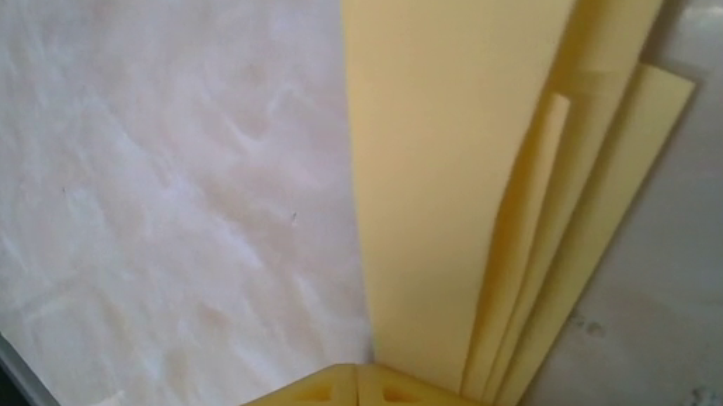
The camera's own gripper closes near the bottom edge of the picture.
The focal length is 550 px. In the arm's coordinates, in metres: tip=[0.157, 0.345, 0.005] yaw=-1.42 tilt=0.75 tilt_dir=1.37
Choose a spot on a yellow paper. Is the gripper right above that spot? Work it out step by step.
Yellow paper: at (472, 52)
Going straight down, the gripper lands at: (365, 391)
Gap right in the picture ≈ 0.020 m
Gap up in the picture ≈ 0.056 m
Picture right, in the arm's axes = (cos(yaw), sin(yaw)) = (cos(-1.42), sin(-1.42)) = (0.150, -0.989)
Picture up, in the arm's axes = (-sin(yaw), cos(yaw)) = (0.989, 0.150)
Move = gap right × picture right + gap up × picture up = 0.020 × (0.150, -0.989) + 0.056 × (0.989, 0.150) = (0.058, -0.011) m
New position = tip + move = (0.157, 0.345) + (0.058, -0.011) = (0.215, 0.334) m
Distance to move = √(0.058² + (-0.011)²) = 0.059 m
Lined up (within 0.02 m)? 0.059 ≥ 0.02, so no
